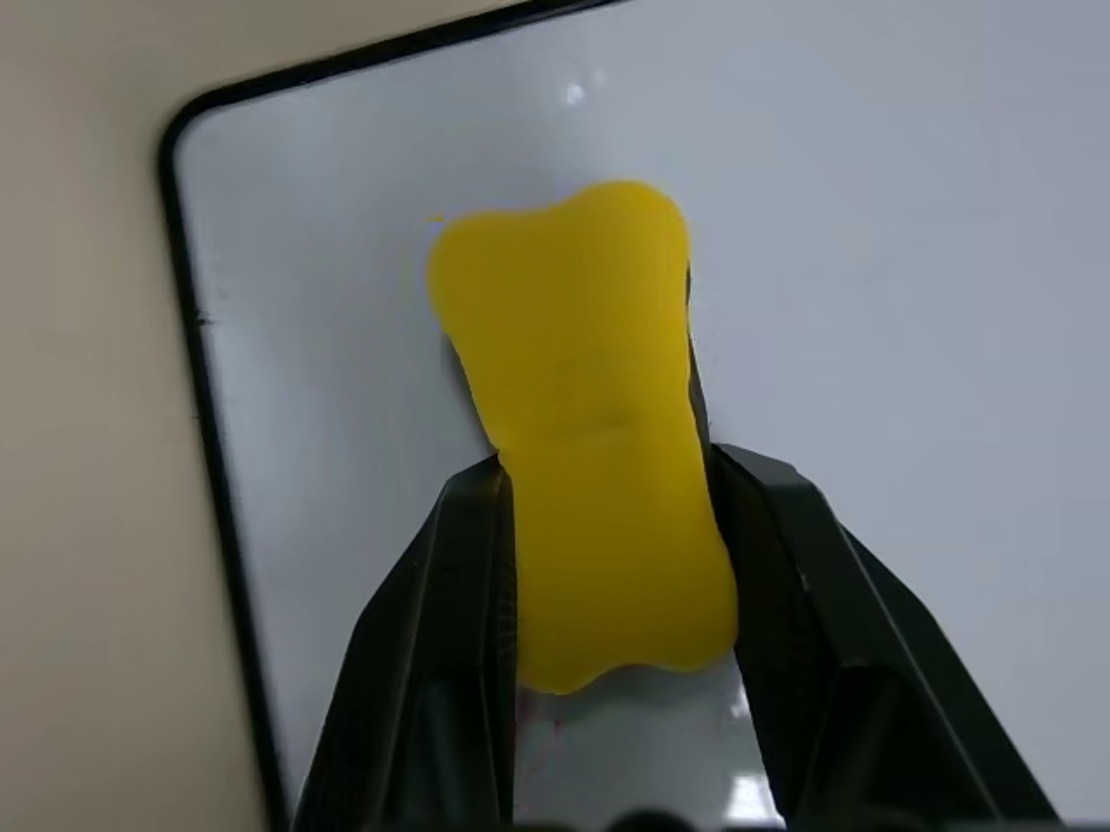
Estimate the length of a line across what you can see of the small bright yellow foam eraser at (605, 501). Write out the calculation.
Real span ~ 6.0 cm
Edges: (547, 206), (638, 664)
Span in the image = sqrt((638 - 547)**2 + (664 - 206)**2) = 467 px
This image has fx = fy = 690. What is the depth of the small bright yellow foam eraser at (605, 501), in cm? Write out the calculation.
Depth = focal length * real span / span in the image = 690 * 6.0 / 467 = 8.9 cm
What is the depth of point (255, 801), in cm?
10.9
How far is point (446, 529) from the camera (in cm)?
7.6
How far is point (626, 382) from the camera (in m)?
0.088
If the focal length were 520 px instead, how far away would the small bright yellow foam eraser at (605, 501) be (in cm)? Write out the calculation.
Depth = focal length * real span / span in the image = 520 * 6.0 / 467 = 6.7 cm
